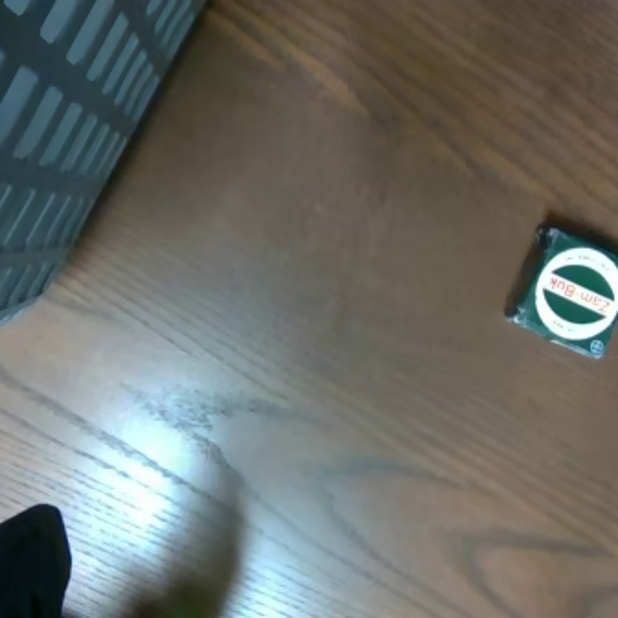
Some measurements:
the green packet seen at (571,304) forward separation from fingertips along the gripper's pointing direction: 26.3 centimetres.
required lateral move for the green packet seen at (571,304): Right.
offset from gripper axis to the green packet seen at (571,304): 13.3 centimetres to the right, 7.3 centimetres down.
